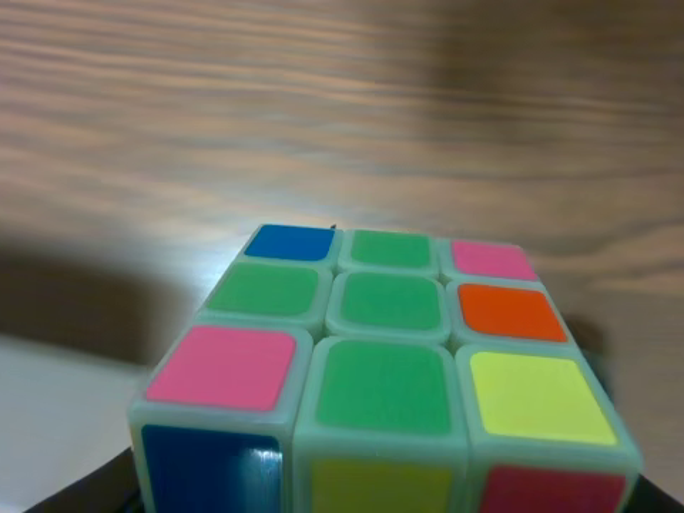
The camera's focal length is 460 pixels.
Which is at a greater distance from the camera, point (3, 173) or point (431, 251)?
point (3, 173)

From the camera, how far is point (332, 109)? Use cm. Roughly is fine.
23

What is the distance between the camera and point (563, 217)? Use cm. Roughly is fine.
23

Need the camera-distance difference: point (641, 412) minus point (536, 47). Use cm. Roughly is fine.
4

